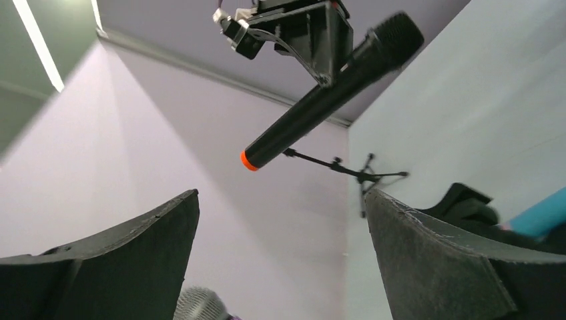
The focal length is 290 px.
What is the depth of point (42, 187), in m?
0.69
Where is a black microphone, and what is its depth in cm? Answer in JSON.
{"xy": [394, 40], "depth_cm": 25.8}
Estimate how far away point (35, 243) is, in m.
0.63
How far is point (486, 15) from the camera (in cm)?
61.1
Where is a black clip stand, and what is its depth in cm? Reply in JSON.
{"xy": [364, 176], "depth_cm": 78.3}
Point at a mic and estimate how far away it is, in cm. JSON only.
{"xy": [201, 306], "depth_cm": 27.1}
